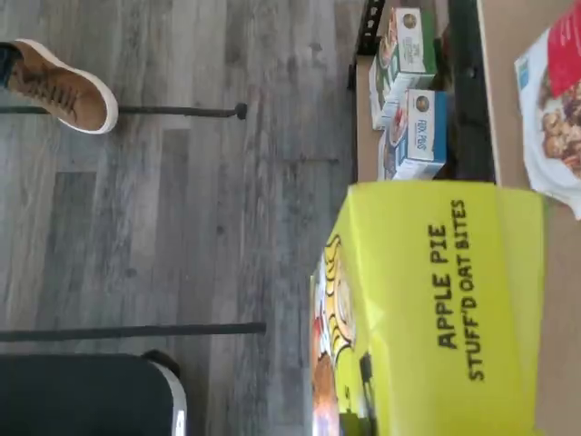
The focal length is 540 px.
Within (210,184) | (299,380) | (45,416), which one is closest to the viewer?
(45,416)

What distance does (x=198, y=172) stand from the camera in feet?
3.713

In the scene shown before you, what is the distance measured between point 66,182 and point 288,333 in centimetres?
54.8

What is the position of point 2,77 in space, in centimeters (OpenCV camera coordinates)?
(-56.3, -28.6, 104.7)

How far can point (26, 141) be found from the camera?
1.152 m

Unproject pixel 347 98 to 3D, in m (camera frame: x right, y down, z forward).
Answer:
(0.107, -0.282, 1.195)

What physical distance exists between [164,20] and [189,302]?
0.656 m

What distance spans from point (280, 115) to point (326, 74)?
0.147m

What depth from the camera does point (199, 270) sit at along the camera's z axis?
3.497 feet

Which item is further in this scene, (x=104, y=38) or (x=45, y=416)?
(x=104, y=38)

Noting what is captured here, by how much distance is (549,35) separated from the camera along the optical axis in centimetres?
33.0

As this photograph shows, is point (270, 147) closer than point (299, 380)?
No

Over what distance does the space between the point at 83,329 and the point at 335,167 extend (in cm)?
58.3

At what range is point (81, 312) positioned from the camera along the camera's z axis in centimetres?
103.7

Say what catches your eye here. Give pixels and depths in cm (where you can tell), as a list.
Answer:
- brown shoe (64, 86): 107.5 cm
- grey plank floor (227, 226): 109.5 cm
- green box (428, 308)

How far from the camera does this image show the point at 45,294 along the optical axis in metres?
1.048

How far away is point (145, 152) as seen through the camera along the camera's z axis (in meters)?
1.146

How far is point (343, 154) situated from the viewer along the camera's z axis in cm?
115.2
